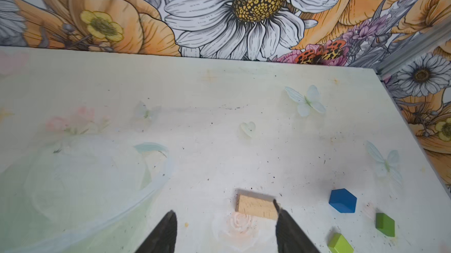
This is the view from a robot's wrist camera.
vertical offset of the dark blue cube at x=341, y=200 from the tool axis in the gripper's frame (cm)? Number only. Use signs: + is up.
-17.3
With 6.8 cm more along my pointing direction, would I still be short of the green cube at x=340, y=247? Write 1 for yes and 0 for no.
1
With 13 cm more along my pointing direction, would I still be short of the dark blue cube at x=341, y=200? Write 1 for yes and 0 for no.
1
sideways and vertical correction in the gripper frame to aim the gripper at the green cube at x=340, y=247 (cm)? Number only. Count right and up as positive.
(19.5, -22.0)
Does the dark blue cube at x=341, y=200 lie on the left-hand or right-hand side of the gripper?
right
